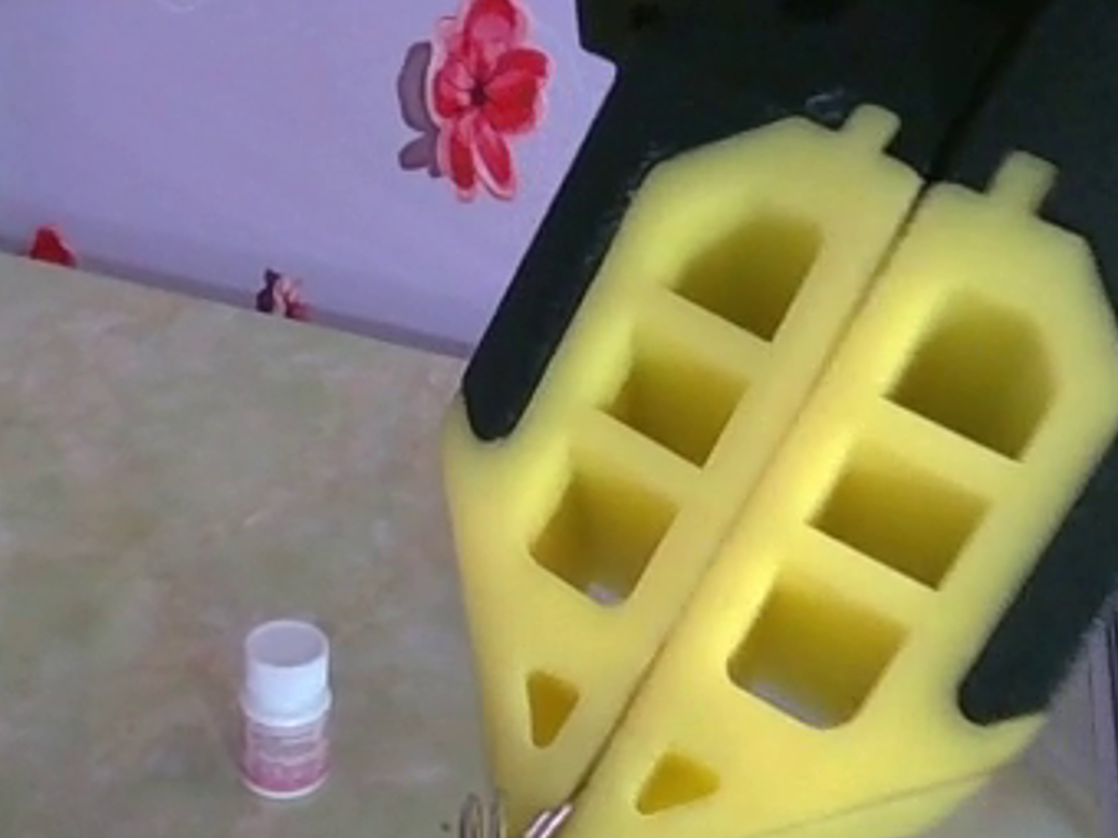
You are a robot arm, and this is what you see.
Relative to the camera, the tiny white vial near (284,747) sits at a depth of 39.7 cm.
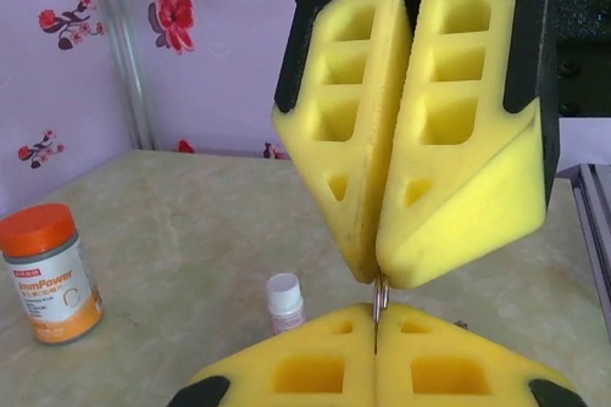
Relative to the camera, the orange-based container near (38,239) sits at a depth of 36.3 cm.
